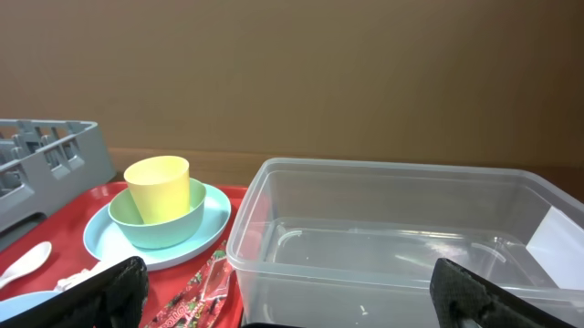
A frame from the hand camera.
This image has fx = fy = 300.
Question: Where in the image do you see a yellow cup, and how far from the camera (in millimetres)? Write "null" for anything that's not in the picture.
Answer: <158, 186>, 333 millimetres

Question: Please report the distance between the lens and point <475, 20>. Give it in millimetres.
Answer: 484 millimetres.

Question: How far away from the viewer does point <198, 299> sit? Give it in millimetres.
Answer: 286 millimetres.

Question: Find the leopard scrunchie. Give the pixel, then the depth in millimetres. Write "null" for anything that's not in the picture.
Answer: null

